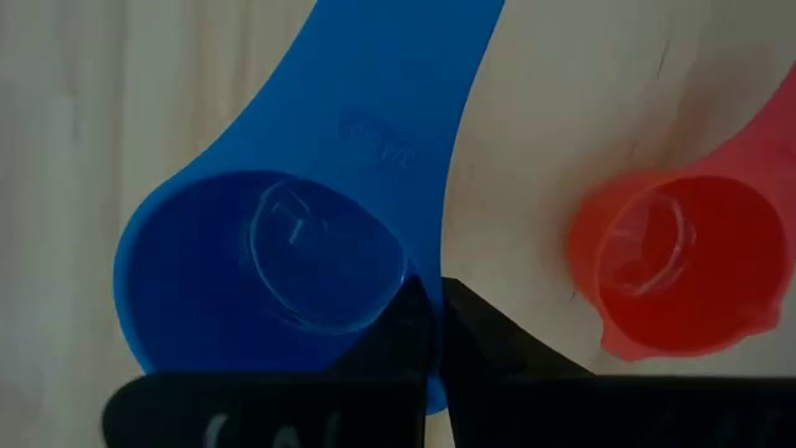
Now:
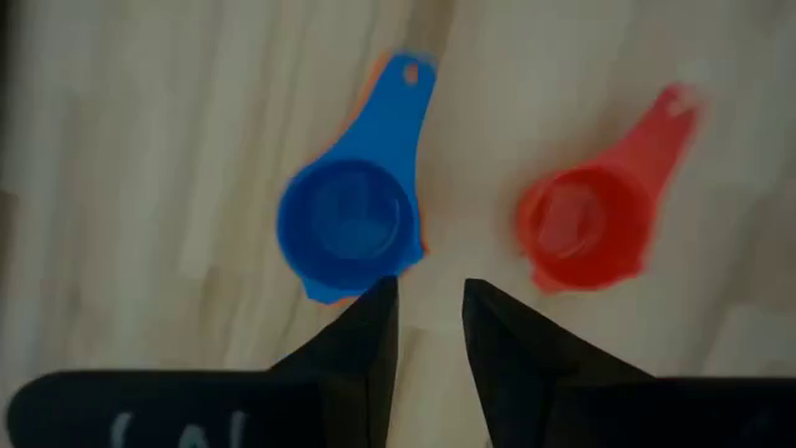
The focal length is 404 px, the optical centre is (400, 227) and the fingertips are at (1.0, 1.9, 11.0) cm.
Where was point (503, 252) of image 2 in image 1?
[553, 290]
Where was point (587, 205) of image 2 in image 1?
[672, 217]
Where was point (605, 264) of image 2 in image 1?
[712, 311]
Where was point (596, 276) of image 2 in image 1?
[699, 333]
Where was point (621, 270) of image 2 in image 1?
[744, 324]
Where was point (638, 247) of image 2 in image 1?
[774, 288]
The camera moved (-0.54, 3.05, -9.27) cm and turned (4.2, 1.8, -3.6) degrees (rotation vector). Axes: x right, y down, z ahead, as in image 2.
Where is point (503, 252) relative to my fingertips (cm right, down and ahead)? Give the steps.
Match in image 1: (553, 290)
Lens distortion: small
With the camera's turn undone = (553, 290) rotated by (-4.2, -1.8, 3.6) degrees = (536, 329)
Shift in y = 329 - 252 = 77 px
Pixels from centre = 329 - 227 = 102 px
Depth = (focal length × move down - pixels from centre × move ahead) / shift = (404 × 3.05 - 102 × (-9.27)) / 77 = (1232.2 - (-945.54)) / 77 = 2177.74 / 77 = 28.3 cm
Right of the camera = (x - centre x) × depth / focal length = (503 - 400) × 28.3 / 404 = 7.2 cm
Down from the camera = (y - centre y) × depth / focal length = (252 - 227) × 28.3 / 404 = 1.8 cm
From the fingertips = (right, down, depth) - fingertips = (7.2, 1.8, 28.3) - (1.0, 1.9, 11.0) = (6.2, -0.1, 17.3) cm
If I closed now, would that point be between the fingertips? no
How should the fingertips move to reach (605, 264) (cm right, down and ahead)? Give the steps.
Match in image 1: (712, 311)
Lens distortion: small
With the camera's turn undone = (712, 311) rotated by (-4.2, -1.8, 3.6) degrees = (691, 359)
Shift in y = 359 - 264 = 95 px
Pixels from centre = 359 - 227 = 132 px
Depth = (focal length × move down - pixels from centre × move ahead) / shift = (404 × 3.05 - 132 × (-9.27)) / 95 = (1232.2 - (-1223.64)) / 95 = 2455.84 / 95 = 25.9 cm
Right of the camera = (x - centre x) × depth / focal length = (605 - 400) × 25.9 / 404 = 13.1 cm
Down from the camera = (y - centre y) × depth / focal length = (264 - 227) × 25.9 / 404 = 2.4 cm
From the fingertips = (right, down, depth) - fingertips = (13.1, 2.4, 25.9) - (1.0, 1.9, 11.0) = (12.1, 0.5, 14.9) cm
If I closed now, would that point be between the fingertips? no
